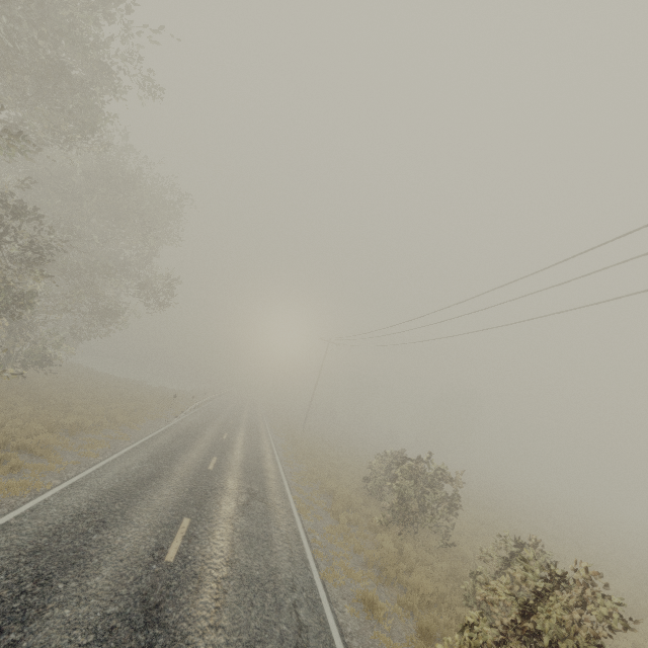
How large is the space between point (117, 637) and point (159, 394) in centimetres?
3318

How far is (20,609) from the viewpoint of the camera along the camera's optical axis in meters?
4.93

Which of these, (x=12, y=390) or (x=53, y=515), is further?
(x=12, y=390)

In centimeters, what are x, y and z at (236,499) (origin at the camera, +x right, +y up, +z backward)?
(-315, -632, -1165)

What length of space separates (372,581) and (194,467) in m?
8.37

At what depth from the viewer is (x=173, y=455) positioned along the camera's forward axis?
14.8 m

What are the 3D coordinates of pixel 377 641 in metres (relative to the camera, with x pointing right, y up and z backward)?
(1.13, -6.75, -6.89)

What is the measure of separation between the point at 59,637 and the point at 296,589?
4573 millimetres

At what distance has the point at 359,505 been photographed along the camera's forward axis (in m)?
15.2

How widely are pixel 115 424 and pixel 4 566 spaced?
13504 mm

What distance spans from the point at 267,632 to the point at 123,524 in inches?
175

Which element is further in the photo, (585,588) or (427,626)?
(427,626)

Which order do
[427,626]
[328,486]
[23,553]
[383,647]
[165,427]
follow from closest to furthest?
1. [23,553]
2. [383,647]
3. [427,626]
4. [328,486]
5. [165,427]

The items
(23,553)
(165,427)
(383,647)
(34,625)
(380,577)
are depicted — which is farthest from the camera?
(165,427)

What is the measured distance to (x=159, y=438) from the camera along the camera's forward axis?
17.1 metres

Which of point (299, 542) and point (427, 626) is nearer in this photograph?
point (427, 626)

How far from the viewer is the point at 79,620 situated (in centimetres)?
501

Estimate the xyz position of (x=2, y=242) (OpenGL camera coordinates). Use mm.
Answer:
(-10837, 2748, -10922)

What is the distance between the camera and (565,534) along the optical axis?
22.6 m

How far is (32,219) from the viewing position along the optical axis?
12312 millimetres

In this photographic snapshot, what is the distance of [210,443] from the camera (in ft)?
61.7
